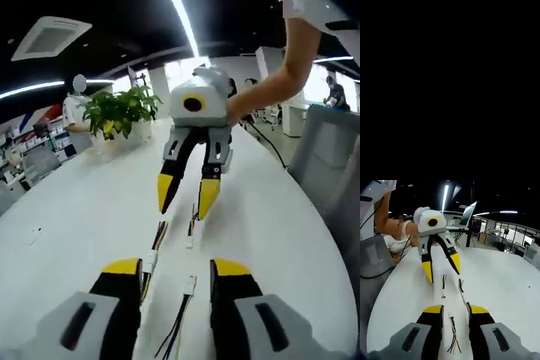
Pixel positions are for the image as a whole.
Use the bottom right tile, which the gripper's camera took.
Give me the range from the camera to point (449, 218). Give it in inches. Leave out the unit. 214.6
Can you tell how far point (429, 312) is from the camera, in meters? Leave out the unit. 0.086
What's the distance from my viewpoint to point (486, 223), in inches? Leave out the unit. 206.9
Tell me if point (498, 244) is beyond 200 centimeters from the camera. yes
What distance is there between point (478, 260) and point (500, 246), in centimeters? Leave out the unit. 483.7
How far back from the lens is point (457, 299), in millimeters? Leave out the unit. 188
